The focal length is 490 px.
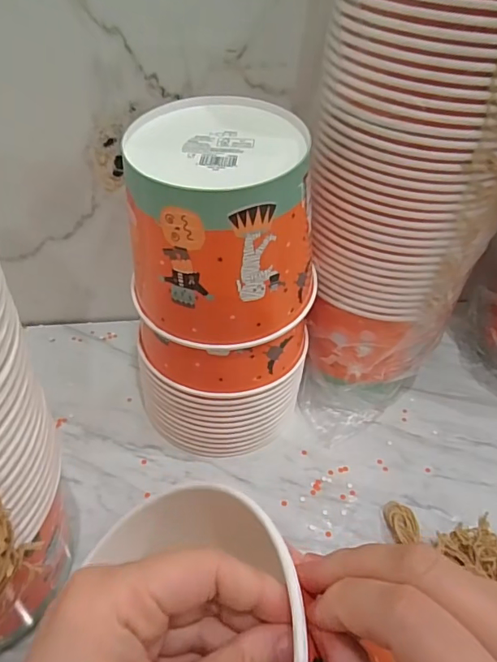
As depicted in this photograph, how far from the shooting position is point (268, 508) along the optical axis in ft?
1.47

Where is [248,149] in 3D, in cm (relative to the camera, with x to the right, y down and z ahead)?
(0.0, -13.0, 35.0)

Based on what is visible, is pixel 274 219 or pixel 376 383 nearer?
pixel 274 219

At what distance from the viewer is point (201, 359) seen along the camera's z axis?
15.78 inches

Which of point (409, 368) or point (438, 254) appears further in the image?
point (409, 368)

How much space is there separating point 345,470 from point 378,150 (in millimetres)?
293

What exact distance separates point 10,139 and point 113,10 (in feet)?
0.55

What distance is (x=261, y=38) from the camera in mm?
429

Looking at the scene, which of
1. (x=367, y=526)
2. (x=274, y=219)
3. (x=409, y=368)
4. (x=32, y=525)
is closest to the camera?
(x=32, y=525)

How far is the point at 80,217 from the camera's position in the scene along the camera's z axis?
20.21 inches

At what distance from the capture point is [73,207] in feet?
1.66

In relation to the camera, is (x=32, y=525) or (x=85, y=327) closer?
(x=32, y=525)

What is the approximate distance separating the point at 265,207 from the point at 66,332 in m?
0.37

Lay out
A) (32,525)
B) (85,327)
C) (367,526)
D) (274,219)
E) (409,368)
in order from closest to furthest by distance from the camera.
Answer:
(32,525)
(274,219)
(367,526)
(409,368)
(85,327)

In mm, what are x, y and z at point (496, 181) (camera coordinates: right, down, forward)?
(186, -112, 365)

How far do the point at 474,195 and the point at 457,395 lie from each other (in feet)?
0.88

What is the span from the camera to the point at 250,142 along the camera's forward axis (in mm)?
357

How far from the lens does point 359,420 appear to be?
514mm

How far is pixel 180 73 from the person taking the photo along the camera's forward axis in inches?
17.25

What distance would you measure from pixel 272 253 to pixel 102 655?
25.6 cm

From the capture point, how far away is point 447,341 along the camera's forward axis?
0.63 meters

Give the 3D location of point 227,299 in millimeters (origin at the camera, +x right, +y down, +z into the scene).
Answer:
(-15, -23, 358)

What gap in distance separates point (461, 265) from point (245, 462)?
0.27 metres
